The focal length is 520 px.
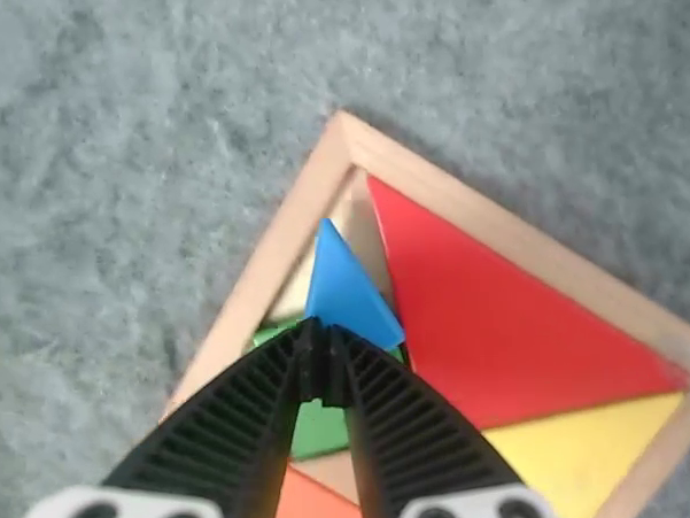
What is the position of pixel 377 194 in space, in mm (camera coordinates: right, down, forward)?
(8, -16, 126)

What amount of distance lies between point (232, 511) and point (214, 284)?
0.244 ft

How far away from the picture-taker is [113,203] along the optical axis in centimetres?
14.0

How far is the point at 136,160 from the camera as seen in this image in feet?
0.45

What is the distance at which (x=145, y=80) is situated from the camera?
134 mm

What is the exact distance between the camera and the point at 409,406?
9.7cm

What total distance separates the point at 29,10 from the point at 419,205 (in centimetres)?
11.0

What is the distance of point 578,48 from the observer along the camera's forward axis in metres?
0.12

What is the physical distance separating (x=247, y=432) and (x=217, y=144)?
0.08 meters

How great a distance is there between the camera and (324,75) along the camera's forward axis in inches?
5.14

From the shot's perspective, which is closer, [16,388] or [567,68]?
[567,68]

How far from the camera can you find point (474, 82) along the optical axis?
0.13 meters

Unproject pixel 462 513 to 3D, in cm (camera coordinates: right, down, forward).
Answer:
(1.6, 3.5, 7.2)

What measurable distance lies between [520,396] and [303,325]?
0.193 feet

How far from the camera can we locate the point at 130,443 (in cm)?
15.2

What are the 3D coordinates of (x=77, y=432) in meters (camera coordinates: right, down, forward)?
(-0.077, 0.050, 0.152)

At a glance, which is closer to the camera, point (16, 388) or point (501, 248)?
point (501, 248)

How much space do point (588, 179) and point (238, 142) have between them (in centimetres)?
9.0

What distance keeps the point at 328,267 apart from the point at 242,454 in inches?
2.00

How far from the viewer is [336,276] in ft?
0.41
